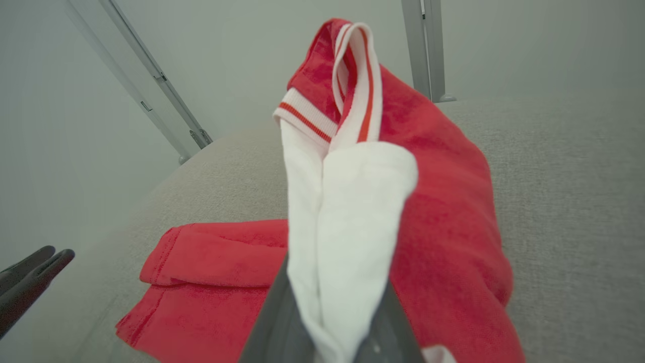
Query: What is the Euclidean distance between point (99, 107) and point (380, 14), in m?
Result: 0.813 m
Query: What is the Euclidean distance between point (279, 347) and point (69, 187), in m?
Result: 0.913 m
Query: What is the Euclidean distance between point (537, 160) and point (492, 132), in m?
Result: 0.056 m
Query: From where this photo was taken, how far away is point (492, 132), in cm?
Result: 24.2 cm
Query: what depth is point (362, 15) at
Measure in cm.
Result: 57.1 cm
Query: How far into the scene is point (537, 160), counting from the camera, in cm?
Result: 19.6 cm
